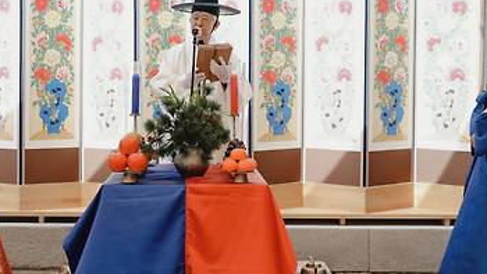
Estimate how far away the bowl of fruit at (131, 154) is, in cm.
368.2
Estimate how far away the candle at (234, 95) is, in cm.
401.6
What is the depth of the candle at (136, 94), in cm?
383.0
